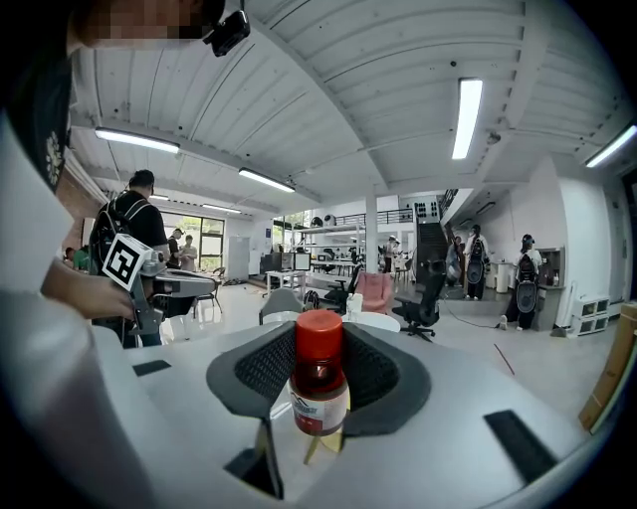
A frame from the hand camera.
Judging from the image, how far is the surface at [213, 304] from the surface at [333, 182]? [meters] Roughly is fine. 4.18 m
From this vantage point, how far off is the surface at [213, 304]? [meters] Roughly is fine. 3.13 m
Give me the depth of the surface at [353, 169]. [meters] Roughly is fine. 2.77 m
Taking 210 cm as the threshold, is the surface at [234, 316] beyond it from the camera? yes
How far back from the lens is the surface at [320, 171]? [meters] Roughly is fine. 2.93 m
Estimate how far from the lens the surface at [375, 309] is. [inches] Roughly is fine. 94 in
